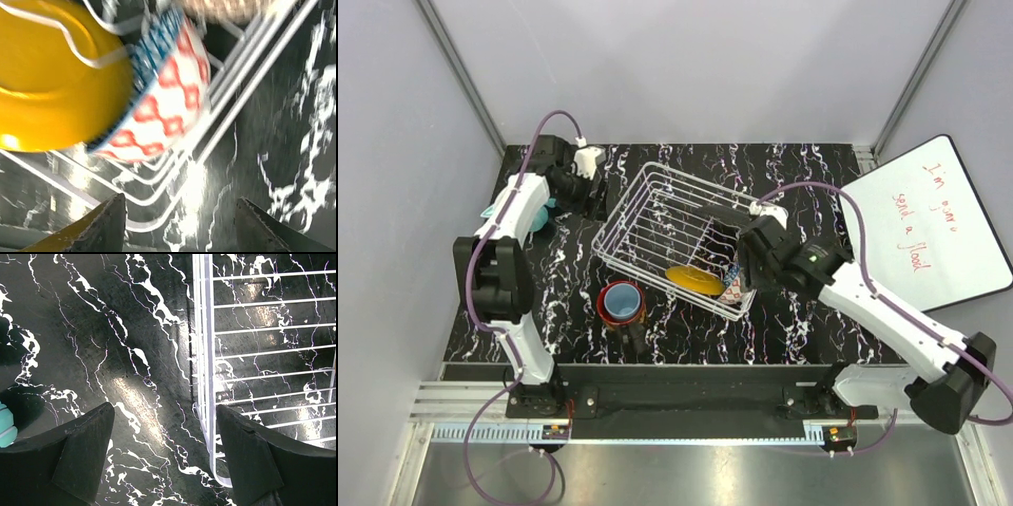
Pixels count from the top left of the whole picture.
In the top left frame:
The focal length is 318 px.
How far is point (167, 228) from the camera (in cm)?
34.1
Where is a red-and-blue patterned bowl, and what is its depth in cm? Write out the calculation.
Pixel: (161, 87)
Edges: (127, 162), (194, 28)
Apparent size = sqrt((194 - 127)**2 + (162 - 28)**2) = 150 px
Real size ~ 10.0 cm
Depth = focal length * real size / apparent size = 318 * 10.0 / 150 = 21.2 cm
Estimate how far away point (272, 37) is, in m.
0.28
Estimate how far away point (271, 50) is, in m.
0.29
